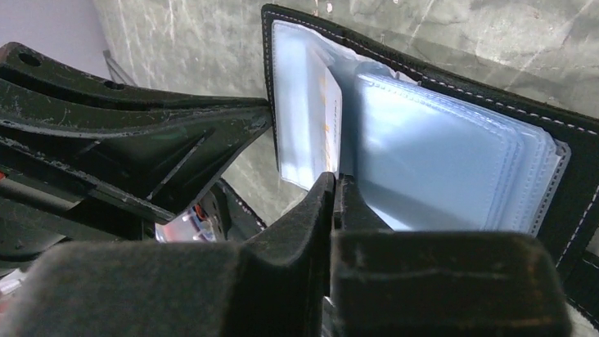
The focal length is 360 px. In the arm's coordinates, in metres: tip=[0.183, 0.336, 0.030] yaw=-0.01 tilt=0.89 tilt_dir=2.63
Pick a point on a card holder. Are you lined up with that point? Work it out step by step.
Card holder: at (597, 152)
Spot straight below the gripper: (375, 164)
Gap right in the picture: about 0.081 m
Gap up in the picture: about 0.042 m
Picture right, in the arm's axes = (cos(yaw), sin(yaw)) = (cos(-0.01), sin(-0.01)) = (1.000, -0.010)
Picture up, in the arm's axes = (-sin(yaw), cos(yaw)) = (0.010, 1.000)
Move = gap right * picture right + gap up * picture up = 0.081 * (1.000, -0.010) + 0.042 * (0.010, 1.000) = (0.081, 0.041) m
Goal = tip + move = (0.183, 0.336) + (0.081, 0.041) = (0.264, 0.377) m
Length of the move = sqrt(0.081^2 + 0.041^2) = 0.091 m
Lined up (within 0.02 m)? 0.091 >= 0.02, so no
